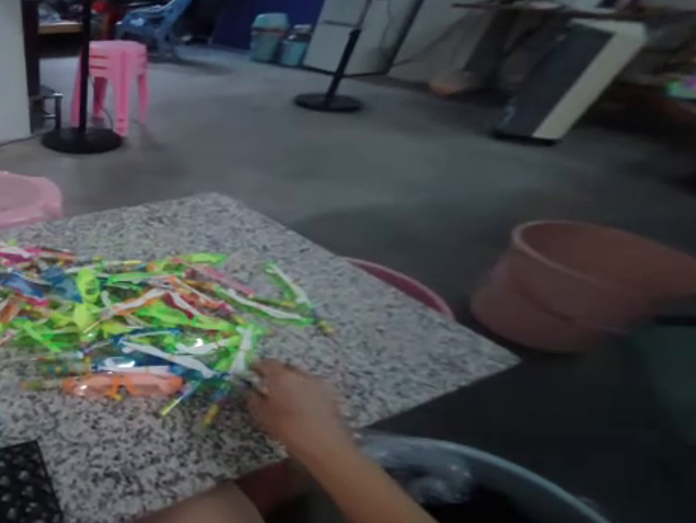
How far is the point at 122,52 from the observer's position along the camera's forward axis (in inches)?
88.51

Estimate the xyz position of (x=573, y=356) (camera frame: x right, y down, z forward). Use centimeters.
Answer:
(50.7, 32.1, 168.9)

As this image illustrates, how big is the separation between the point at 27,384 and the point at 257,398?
0.244 m

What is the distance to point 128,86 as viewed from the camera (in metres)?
2.425

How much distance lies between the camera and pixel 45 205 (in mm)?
933

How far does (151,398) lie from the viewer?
49.5cm

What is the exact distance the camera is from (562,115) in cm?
351.4

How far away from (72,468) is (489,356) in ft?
1.792

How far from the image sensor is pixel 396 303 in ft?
2.679

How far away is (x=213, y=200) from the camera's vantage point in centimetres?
99.1

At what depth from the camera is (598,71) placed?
10.356 ft

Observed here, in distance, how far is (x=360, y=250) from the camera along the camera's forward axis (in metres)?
1.998

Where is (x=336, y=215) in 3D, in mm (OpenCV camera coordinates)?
(-41, -251, 2199)

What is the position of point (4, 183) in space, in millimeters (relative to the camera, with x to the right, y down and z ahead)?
(-736, -251, 931)
